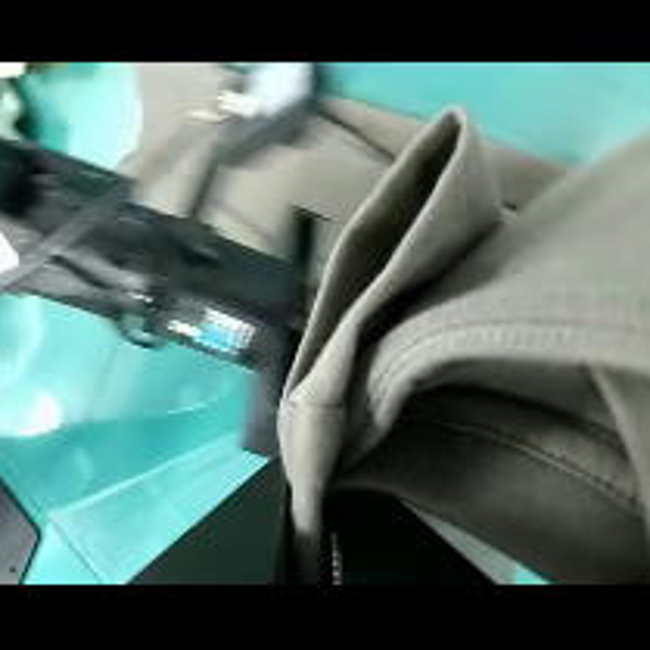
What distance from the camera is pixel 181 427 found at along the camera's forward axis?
549 mm

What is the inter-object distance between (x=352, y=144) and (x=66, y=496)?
41.3 centimetres

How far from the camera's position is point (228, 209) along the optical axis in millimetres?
513

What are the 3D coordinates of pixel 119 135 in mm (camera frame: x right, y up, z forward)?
(-168, 156, 583)

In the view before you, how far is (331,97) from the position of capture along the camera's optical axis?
0.468 metres

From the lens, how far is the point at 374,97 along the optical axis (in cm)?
45.1

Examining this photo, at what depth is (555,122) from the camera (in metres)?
0.390

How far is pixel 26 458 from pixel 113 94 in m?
0.351

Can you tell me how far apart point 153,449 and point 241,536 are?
1.555 feet

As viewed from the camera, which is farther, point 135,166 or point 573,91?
point 135,166

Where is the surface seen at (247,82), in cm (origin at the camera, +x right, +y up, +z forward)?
(-5.4, 16.7, 49.8)

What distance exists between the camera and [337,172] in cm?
46.1

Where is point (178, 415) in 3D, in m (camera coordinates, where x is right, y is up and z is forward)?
(-0.115, -0.071, 0.551)

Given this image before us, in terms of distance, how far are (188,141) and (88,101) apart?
5.14 inches

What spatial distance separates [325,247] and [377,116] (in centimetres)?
8.5

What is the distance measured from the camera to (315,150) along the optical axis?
1.548ft

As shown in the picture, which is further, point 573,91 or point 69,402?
point 69,402

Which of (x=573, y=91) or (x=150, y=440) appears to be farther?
(x=150, y=440)

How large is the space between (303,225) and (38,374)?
0.333m

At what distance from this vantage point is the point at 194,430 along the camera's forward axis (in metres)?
0.541

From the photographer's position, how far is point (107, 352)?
1.963 feet
